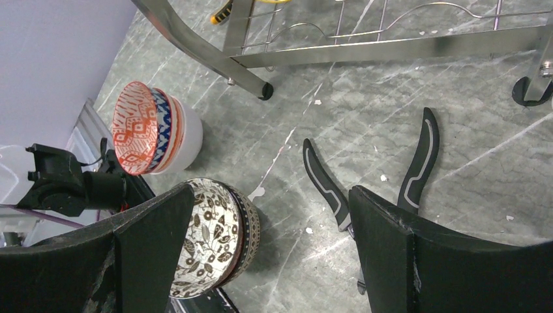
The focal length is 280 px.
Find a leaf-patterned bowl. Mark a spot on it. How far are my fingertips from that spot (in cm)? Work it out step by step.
Where the fingertips would meet: at (270, 190), depth: about 14.9 cm
Leaf-patterned bowl: at (208, 259), depth: about 31.5 cm
Forward = object depth - fingertip depth = 31.5 - 14.9 = 16.6 cm
Right of the fingertips: about -7.6 cm
Down from the fingertips: about 9.8 cm
Distance = sqrt(forward^2 + right^2 + down^2) = sqrt(16.6^2 + (-7.6)^2 + 9.8^2) = 20.7 cm
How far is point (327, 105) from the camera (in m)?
0.315
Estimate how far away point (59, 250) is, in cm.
6.1
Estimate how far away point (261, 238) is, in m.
0.333
